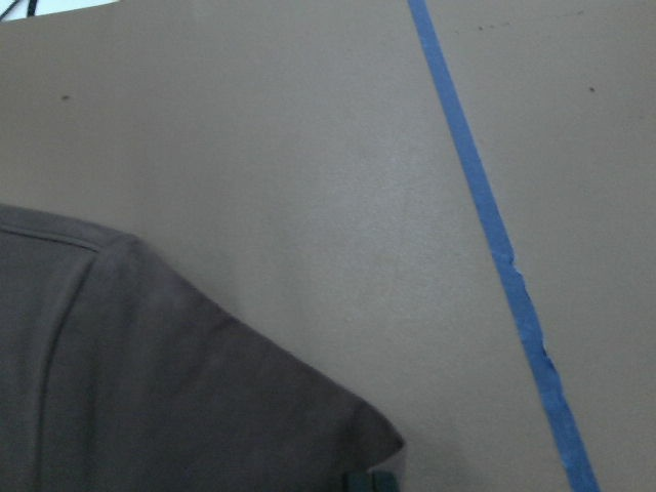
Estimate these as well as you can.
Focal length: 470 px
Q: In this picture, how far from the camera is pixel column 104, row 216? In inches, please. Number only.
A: 9.5
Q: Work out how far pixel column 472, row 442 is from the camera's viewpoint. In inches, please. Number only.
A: 7.2
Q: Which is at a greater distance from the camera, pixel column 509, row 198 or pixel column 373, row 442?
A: pixel column 509, row 198
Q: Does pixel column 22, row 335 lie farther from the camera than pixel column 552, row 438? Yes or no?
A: Yes
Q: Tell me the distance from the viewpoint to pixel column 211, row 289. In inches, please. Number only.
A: 8.6
